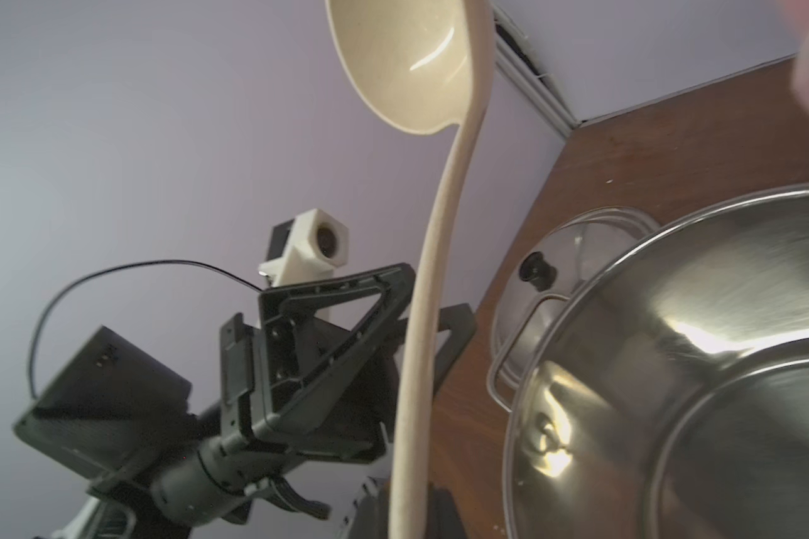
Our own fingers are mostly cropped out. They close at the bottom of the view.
Input: In end-effector terms, how much left/right and up/down until the tool tip points at the handle located at (421, 394) (inches)? Round it. Use signs: + is left and up.
Output: (0, 1)
